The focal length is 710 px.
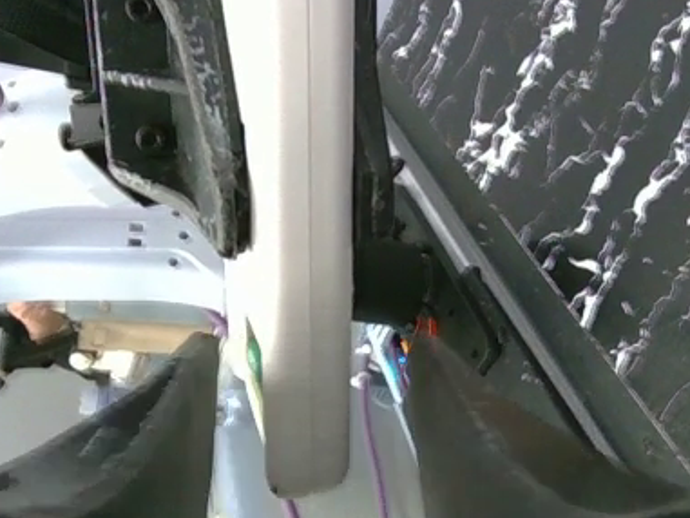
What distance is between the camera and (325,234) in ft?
0.362

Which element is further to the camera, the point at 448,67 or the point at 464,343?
the point at 448,67

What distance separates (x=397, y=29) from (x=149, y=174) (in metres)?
0.538

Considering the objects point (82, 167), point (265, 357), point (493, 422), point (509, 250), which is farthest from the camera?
point (509, 250)

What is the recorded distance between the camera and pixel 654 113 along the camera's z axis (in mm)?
368

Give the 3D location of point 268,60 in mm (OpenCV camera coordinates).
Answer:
(-11, -29, 102)

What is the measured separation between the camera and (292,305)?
11.3cm

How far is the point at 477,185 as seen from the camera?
50.0 cm

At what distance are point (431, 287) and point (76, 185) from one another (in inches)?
10.43

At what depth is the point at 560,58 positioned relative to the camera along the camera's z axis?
0.441 m

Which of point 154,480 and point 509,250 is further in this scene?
point 509,250

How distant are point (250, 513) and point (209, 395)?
704 mm

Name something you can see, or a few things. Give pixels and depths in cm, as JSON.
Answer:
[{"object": "remote control", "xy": [305, 182], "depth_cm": 10.7}]

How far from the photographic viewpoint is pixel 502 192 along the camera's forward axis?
1.552ft

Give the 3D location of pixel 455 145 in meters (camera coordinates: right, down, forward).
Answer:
(0.082, -0.085, 0.532)

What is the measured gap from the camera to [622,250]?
37.4cm

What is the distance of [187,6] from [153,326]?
3.074ft

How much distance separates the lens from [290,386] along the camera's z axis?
11.7cm
